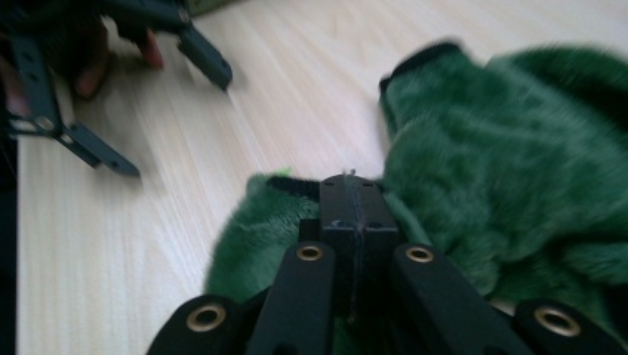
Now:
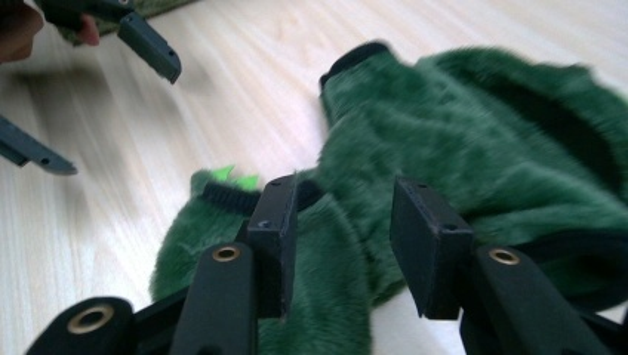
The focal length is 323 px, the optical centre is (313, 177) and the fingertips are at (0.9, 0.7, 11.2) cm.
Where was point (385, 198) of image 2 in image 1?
[466, 210]
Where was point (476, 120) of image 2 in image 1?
[569, 130]
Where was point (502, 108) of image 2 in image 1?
[594, 116]
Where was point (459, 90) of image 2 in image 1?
[545, 95]
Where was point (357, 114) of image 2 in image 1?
[428, 118]
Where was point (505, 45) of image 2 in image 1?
[600, 43]
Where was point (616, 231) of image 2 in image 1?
out of view
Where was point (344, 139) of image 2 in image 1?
[415, 142]
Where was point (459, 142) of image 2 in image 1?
[559, 155]
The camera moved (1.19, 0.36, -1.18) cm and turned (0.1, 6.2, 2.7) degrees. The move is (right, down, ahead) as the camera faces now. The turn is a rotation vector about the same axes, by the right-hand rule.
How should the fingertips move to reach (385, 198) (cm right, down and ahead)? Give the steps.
In image 1: (466, 210)
Lens distortion: small
Corrected for the turn = (466, 210) rotated by (-0.1, -6.2, -2.7) degrees = (426, 203)
Disparity in x = 426 - 385 = 41 px
Pixels from centre = 426 - 313 = 113 px
Depth = (focal length * move right - pixels from centre * move ahead) / disparity = (323 * 1.19 - 113 * (-1.18)) / 41 = (384.37 - (-133.34)) / 41 = 517.71 / 41 = 12.6 cm
Right of the camera = (x - centre x) * depth / focal length = (385 - 313) * 12.6 / 323 = 2.8 cm
Down from the camera = (y - centre y) * depth / focal length = (198 - 177) * 12.6 / 323 = 0.8 cm
Offset = (right, down, depth) - fingertips = (2.8, 0.8, 12.6) - (0.9, 0.7, 11.2) = (1.9, 0.1, 1.4) cm
If I closed now, would that point be between the fingertips? maybe
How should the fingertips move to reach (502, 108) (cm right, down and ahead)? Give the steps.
In image 1: (594, 116)
Lens distortion: small
Corrected for the turn = (594, 116) rotated by (-0.1, -6.2, -2.7) degrees = (535, 110)
Disparity in x = 535 - 502 = 33 px
Pixels from centre = 535 - 313 = 222 px
Depth = (focal length * move right - pixels from centre * move ahead) / disparity = (323 * 1.19 - 222 * (-1.18)) / 33 = (384.37 - (-261.96)) / 33 = 646.33 / 33 = 19.6 cm
Right of the camera = (x - centre x) * depth / focal length = (502 - 313) * 19.6 / 323 = 11.5 cm
Down from the camera = (y - centre y) * depth / focal length = (108 - 177) * 19.6 / 323 = -4.2 cm
Offset = (right, down, depth) - fingertips = (11.5, -4.2, 19.6) - (0.9, 0.7, 11.2) = (10.6, -4.9, 8.4) cm
If I closed now, would that point be between the fingertips? no
